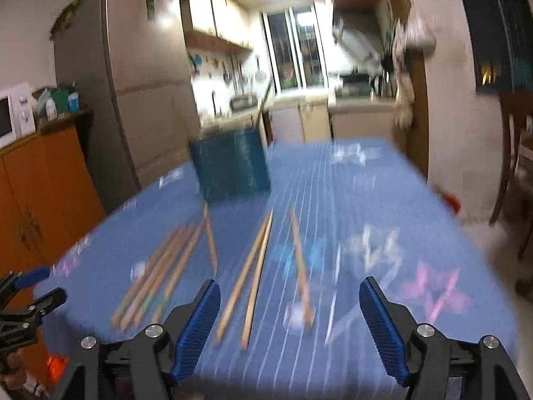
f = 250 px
<question>In the real world, how wide is the teal utensil holder?</question>
<answer>14.3 centimetres</answer>
<question>Checking: how far is the teal utensil holder near (232, 167) from the blue star-print tablecloth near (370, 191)?</question>
<answer>25.7 centimetres</answer>
<question>I'd like the distance from the camera to the blue star-print tablecloth.</question>
<answer>42.1 centimetres</answer>
